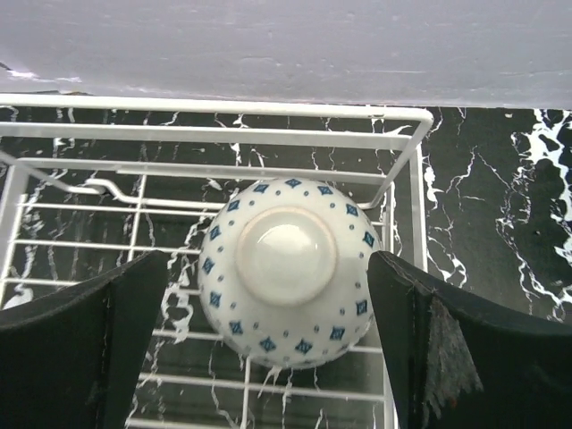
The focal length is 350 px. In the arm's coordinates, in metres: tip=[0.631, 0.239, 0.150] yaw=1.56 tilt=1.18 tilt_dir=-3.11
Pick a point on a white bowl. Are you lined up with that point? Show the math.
White bowl: at (289, 246)
Spot straight below the gripper: (272, 264)
Offset right in the picture ≈ 0.008 m
Offset up in the picture ≈ 0.008 m
Picture right, in the arm's axes = (cos(yaw), sin(yaw)) = (cos(1.56), sin(1.56)) = (0.011, 1.000)
Picture up, in the arm's axes = (-sin(yaw), cos(yaw)) = (-1.000, 0.011)
Move = offset right · picture right + offset up · picture up = 0.008 · (0.011, 1.000) + 0.008 · (-1.000, 0.011) = (-0.008, 0.008) m
Target = tip + move = (0.631, 0.239) + (-0.008, 0.008) = (0.623, 0.247) m
Distance to move = √((-0.008)² + 0.008²) = 0.011 m
Lined up (within 0.02 m)? 0.011 < 0.02, so yes
